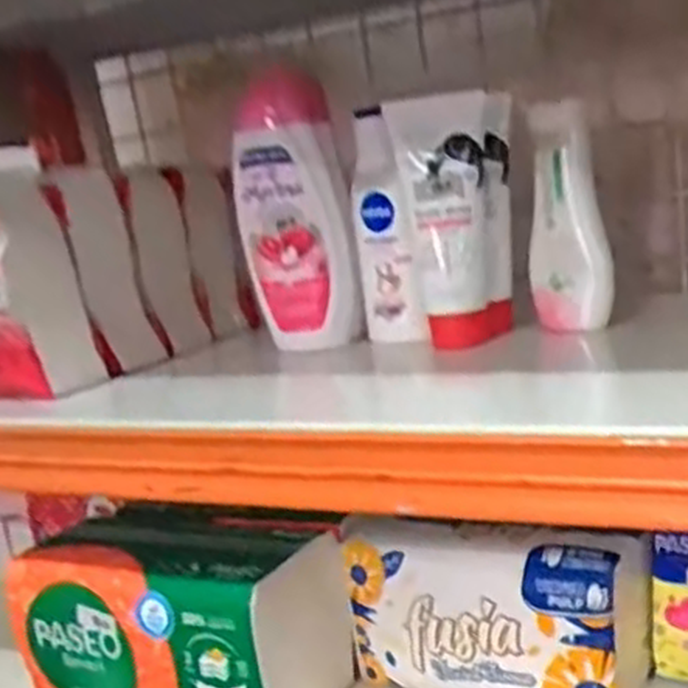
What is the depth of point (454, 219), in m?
0.56
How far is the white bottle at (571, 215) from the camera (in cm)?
57.8
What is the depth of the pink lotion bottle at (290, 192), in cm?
60.7
